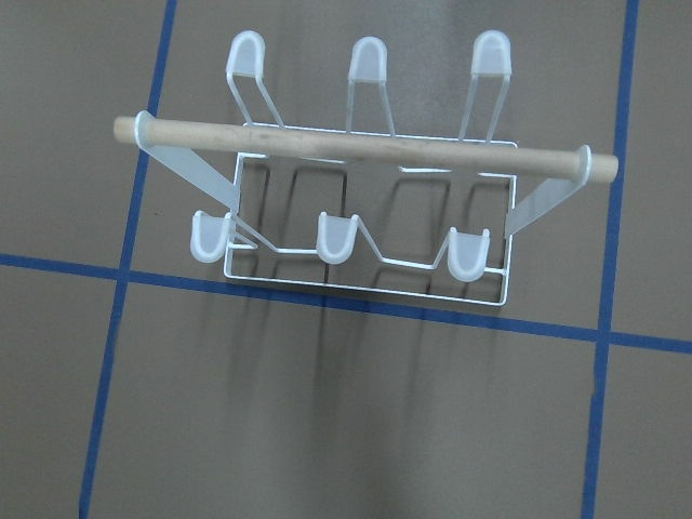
| the spot at pixel x=222, y=20 depth estimate | 44.6 centimeters |
| Euclidean distance the spot at pixel x=223, y=282 to the spot at pixel x=664, y=170 | 37.1 centimeters |
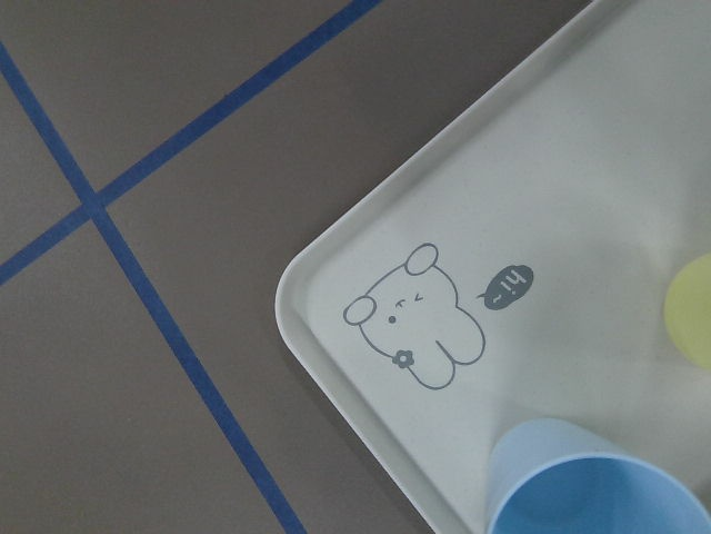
| the spot at pixel x=557, y=230 depth estimate | 25.4 centimeters |
| Euclidean distance the spot at pixel x=50, y=407 to the spot at pixel x=521, y=213 | 27.8 centimeters |
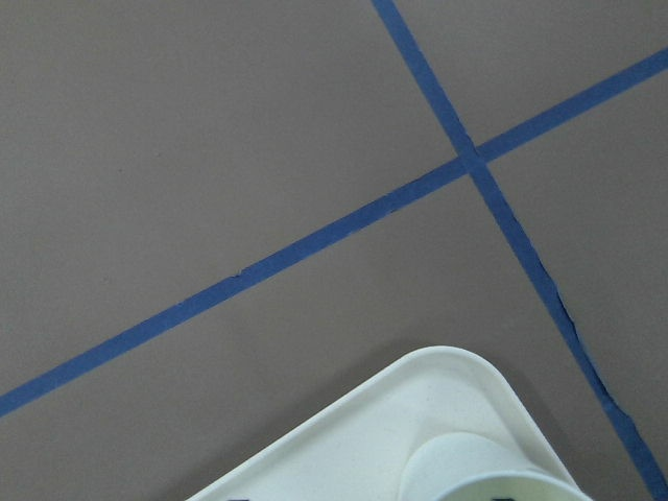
| the spot at pixel x=7, y=137 depth estimate | 26.1 centimeters |
| Euclidean distance the spot at pixel x=48, y=292 to the spot at pixel x=164, y=105 | 11.5 centimeters |
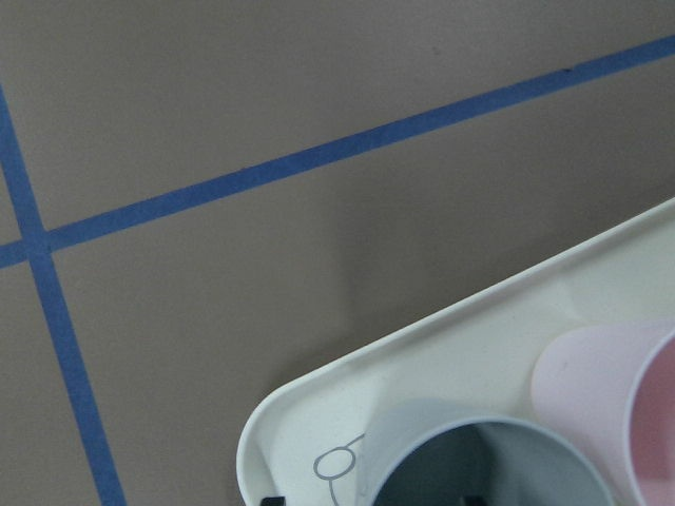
| the spot at pixel x=36, y=408 depth estimate | 20.9 centimeters |
| Euclidean distance the spot at pixel x=36, y=408 to the spot at pixel x=264, y=291 | 10.8 centimeters |
